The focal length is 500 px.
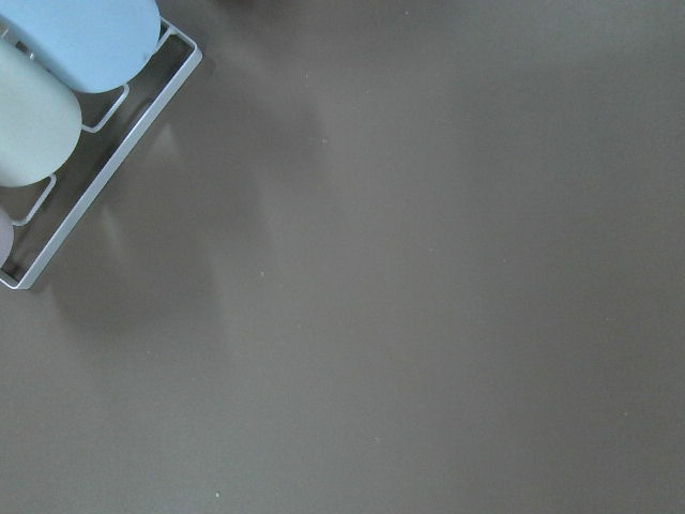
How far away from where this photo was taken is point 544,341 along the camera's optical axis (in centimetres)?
36.8

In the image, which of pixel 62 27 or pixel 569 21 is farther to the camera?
pixel 569 21

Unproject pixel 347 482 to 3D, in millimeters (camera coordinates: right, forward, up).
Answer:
(3, 365, -163)

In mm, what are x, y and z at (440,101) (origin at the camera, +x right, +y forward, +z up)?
(74, 381, 121)

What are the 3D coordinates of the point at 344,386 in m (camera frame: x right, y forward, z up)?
(0.001, 0.369, -0.094)

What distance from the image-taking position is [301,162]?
380 millimetres

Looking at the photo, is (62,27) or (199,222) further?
(199,222)

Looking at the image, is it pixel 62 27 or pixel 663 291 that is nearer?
pixel 62 27

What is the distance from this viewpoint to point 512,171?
1.235ft

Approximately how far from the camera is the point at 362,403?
368mm

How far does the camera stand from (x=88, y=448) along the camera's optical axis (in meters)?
0.371

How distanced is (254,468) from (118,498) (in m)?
0.104

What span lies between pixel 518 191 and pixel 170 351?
0.945ft

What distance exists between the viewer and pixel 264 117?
38.3 cm

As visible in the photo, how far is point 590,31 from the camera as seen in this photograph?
0.382m

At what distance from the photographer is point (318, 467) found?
1.201 feet

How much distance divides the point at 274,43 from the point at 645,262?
1.074ft

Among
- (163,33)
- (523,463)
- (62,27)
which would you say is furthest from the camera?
(163,33)

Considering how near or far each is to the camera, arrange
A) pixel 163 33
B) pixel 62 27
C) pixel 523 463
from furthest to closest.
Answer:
pixel 163 33, pixel 523 463, pixel 62 27

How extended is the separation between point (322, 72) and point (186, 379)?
255 mm

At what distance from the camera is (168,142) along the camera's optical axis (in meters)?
0.384

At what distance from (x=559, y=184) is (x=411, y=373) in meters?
0.180

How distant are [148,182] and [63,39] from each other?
126 millimetres
